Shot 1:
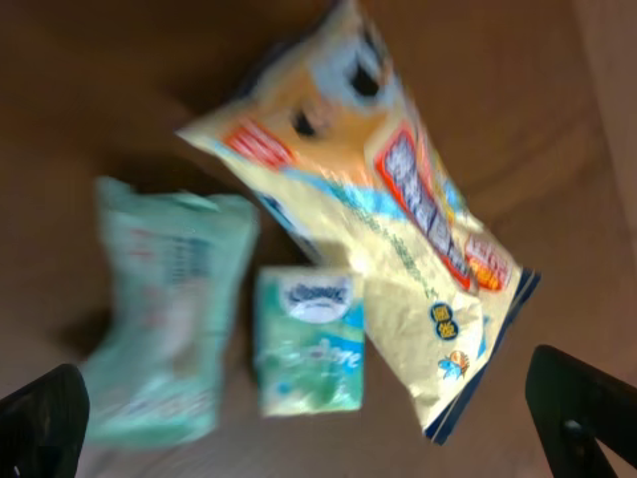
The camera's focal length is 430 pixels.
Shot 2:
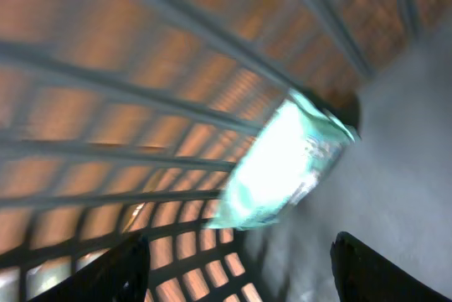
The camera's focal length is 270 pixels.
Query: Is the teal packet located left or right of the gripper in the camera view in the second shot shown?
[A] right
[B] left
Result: [A]
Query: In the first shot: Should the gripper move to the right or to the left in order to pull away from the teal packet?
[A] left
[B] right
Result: [B]
